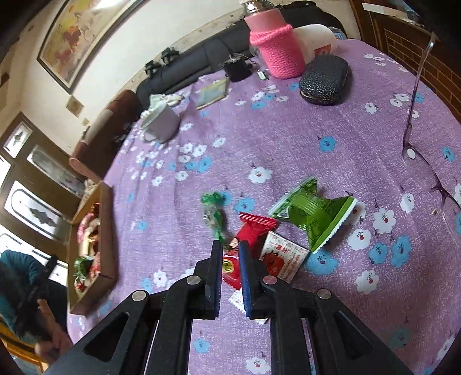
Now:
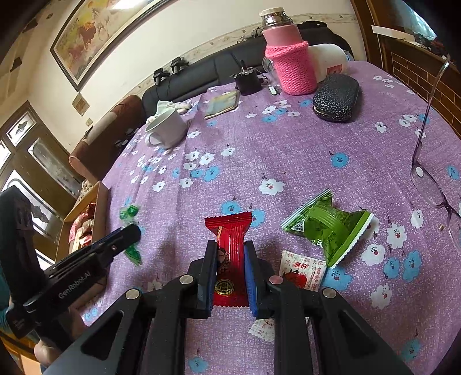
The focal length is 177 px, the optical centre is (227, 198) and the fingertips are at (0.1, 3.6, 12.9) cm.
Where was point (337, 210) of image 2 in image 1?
[319, 197]
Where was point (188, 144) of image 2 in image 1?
[181, 137]
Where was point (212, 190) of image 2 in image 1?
[206, 181]
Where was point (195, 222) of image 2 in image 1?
[192, 213]
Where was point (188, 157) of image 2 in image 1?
[182, 150]
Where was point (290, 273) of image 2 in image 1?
[271, 254]
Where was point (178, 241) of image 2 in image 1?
[177, 232]
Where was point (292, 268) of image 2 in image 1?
[273, 250]
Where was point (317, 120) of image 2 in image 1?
[304, 104]
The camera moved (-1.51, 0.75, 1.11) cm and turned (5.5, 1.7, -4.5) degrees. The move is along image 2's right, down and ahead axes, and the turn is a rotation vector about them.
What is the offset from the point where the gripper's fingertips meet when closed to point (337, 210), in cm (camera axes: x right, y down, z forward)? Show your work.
Same point in image 1: (319, 197)
Lens distortion: too large to triangulate
Depth by eye ≈ 10.8 cm
Right of the camera ≈ 7.8 cm
Down from the camera ≈ 0.8 cm
From the fingertips = (right, down, depth) - fingertips = (7.8, 0.8, 10.8) - (0.1, 3.6, 12.9) = (7.7, -2.8, -2.1) cm
Between the fingers? no
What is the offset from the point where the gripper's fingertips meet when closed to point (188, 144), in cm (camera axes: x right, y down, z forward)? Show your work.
Same point in image 1: (181, 137)
Lens distortion: small
Without the rotation = (181, 137) rotated by (-5.5, -1.7, 4.5) degrees = (181, 152)
Disparity in y = 152 - 144 = 8 px, too small to triangulate
Depth by eye ≈ 31.0 cm
Right of the camera ≈ -7.3 cm
Down from the camera ≈ -9.9 cm
From the fingertips = (right, down, depth) - fingertips = (-7.3, -9.9, 31.0) - (0.1, 3.6, 12.9) = (-7.4, -13.5, 18.1) cm
Between the fingers? no
